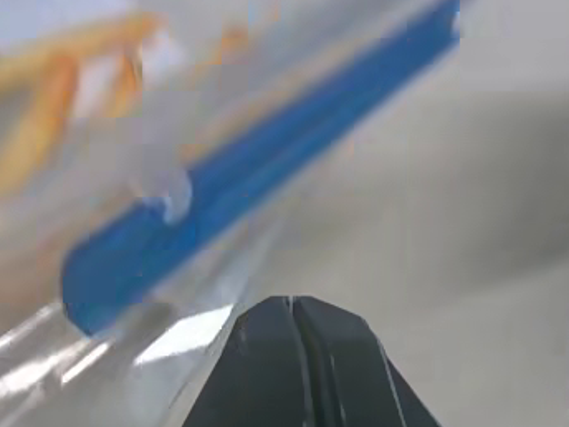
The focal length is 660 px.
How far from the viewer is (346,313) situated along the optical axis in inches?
3.24

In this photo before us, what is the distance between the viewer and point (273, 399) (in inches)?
2.60

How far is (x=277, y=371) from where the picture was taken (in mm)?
70

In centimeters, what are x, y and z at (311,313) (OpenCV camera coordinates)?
(0.3, 1.3, 8.1)

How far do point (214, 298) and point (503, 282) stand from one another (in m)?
0.106

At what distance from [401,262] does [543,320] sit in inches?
2.20

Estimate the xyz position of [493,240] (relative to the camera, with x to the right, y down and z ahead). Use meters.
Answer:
(0.075, 0.010, 0.238)

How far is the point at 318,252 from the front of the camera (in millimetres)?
205

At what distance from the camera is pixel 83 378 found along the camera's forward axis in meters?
0.158

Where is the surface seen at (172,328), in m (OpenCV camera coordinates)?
(-0.030, 0.031, 0.174)

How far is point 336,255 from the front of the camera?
0.207 m

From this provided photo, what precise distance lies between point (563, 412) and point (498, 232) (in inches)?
2.65

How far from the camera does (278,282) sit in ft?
0.635

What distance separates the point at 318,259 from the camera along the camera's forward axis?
20.4 centimetres

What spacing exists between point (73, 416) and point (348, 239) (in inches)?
4.01

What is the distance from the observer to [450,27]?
0.194 metres

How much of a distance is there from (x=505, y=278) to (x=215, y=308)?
0.352 ft
